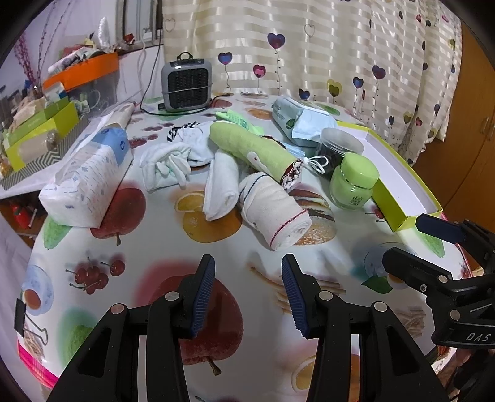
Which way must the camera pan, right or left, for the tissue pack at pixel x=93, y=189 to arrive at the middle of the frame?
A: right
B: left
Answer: B
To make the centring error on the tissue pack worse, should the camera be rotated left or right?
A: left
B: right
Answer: B
